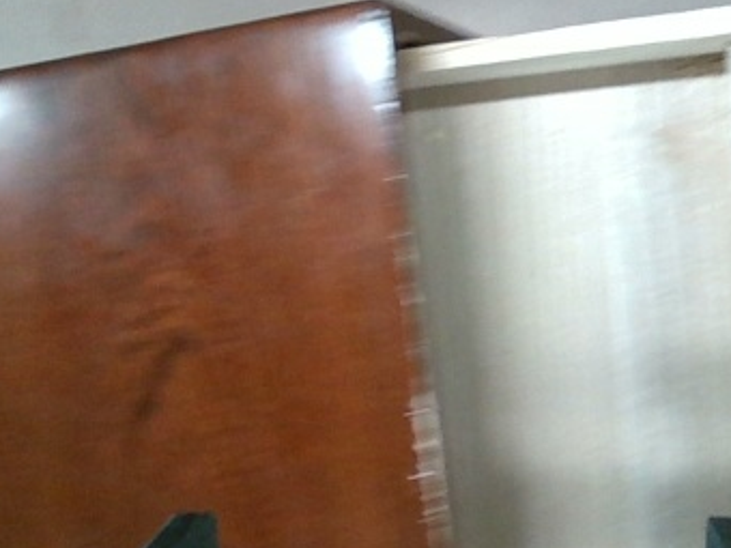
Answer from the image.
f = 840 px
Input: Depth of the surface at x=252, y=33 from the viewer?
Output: Roughly 12.2 inches
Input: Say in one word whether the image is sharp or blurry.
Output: Blurry
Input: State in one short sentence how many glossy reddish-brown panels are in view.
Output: There is one glossy reddish-brown panel.
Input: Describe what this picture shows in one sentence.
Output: A glossy reddish-brown wooden panel with a rough, pale-marked edge sits beside a pale wooden surface that has a raised rim along its top, with dark gripper tips at the bottom.
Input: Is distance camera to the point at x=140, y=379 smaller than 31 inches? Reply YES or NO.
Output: YES
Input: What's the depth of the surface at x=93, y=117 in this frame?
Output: Roughly 13.5 inches
